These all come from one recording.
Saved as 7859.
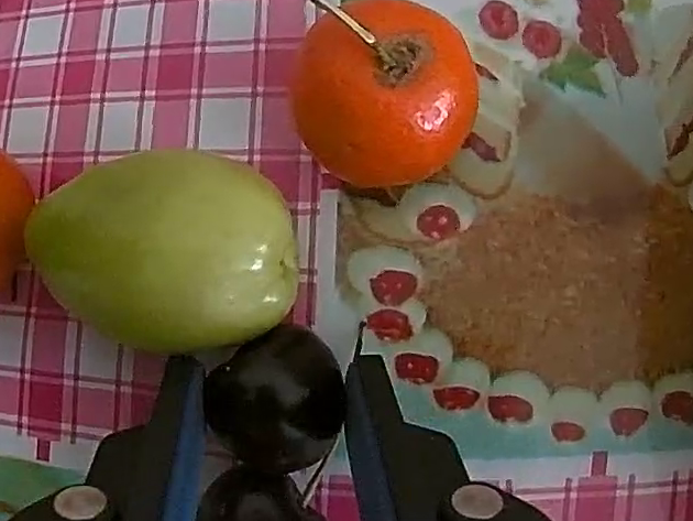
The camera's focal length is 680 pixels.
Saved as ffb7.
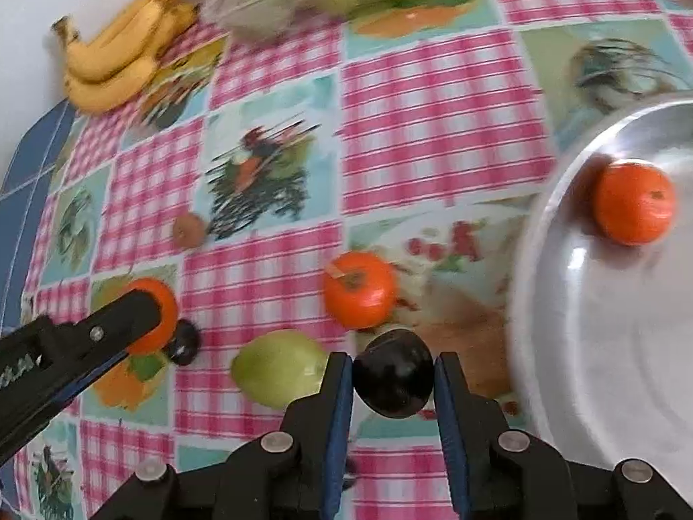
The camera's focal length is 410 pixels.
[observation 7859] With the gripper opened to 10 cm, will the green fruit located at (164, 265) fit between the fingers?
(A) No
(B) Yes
B

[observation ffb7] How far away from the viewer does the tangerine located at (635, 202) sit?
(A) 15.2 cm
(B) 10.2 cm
A

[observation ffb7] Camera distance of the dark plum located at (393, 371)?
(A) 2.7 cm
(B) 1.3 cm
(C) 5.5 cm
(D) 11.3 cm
D

